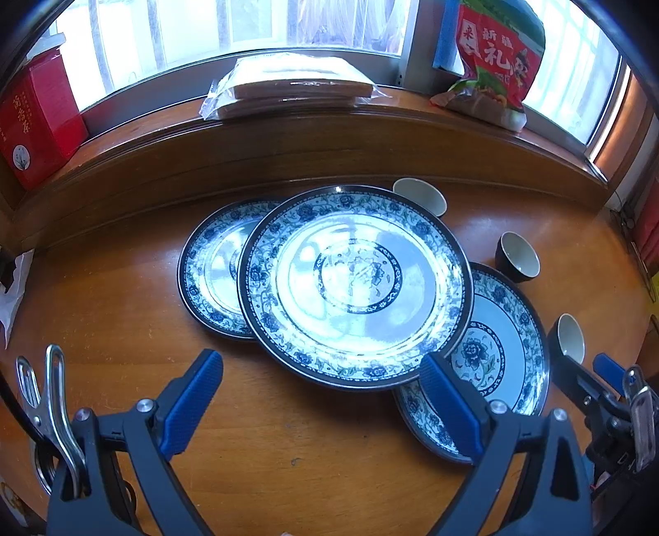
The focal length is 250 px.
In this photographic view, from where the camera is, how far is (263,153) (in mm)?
222

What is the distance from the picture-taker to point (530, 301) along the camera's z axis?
204mm

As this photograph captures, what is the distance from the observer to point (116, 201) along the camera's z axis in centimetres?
20.5

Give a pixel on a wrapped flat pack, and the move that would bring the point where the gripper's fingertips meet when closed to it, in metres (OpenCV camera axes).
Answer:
(293, 87), offset (-0.025, -0.194, 0.035)

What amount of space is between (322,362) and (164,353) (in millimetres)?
125

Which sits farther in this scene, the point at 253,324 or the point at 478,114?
the point at 478,114

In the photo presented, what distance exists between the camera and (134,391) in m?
0.147

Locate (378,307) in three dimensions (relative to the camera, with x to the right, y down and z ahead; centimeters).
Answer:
(3.9, 1.9, 17.6)

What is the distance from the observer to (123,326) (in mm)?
172

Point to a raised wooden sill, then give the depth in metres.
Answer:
(330, 136), 0.220 metres

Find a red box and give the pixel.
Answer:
(37,120)

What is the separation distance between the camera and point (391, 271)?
0.190 metres

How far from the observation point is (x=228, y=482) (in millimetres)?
124

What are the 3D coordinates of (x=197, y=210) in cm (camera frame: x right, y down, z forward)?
(-13.3, -7.4, 23.9)

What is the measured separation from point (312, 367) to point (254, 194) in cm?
18.9

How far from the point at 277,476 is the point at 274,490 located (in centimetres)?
1.2

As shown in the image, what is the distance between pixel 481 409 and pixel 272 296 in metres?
0.143

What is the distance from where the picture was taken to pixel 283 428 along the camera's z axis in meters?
0.148

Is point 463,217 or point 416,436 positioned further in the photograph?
point 463,217

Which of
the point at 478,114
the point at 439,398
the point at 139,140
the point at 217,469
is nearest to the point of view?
the point at 439,398
